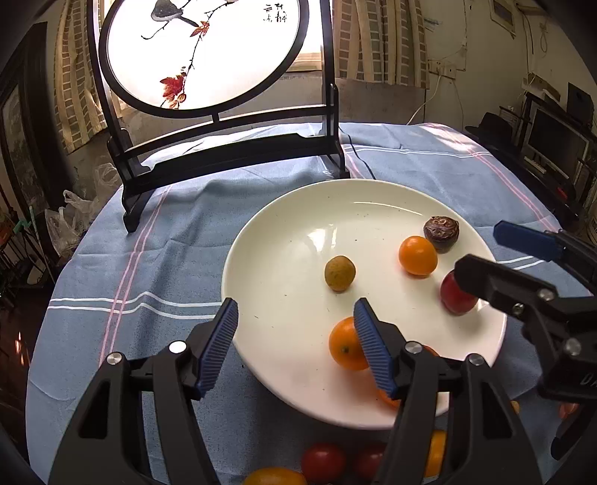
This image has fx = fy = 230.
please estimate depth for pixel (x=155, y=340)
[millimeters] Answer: 166 mm
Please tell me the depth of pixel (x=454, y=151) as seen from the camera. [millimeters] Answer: 414 mm
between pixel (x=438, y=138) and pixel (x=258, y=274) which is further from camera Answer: pixel (x=438, y=138)
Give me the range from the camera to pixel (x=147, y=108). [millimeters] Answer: 232 mm
